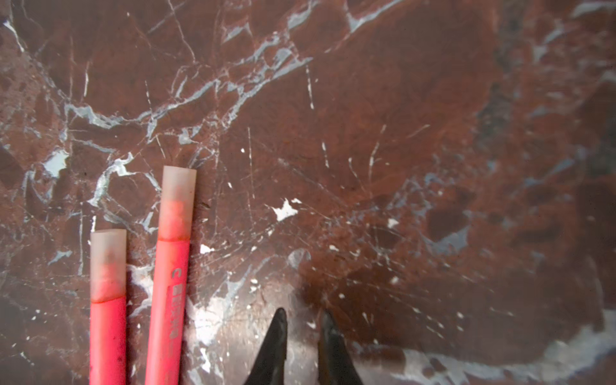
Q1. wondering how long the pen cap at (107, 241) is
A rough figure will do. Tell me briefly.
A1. That's around 0.04 m.

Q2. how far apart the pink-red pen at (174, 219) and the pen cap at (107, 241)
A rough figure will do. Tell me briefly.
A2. approx 0.05 m

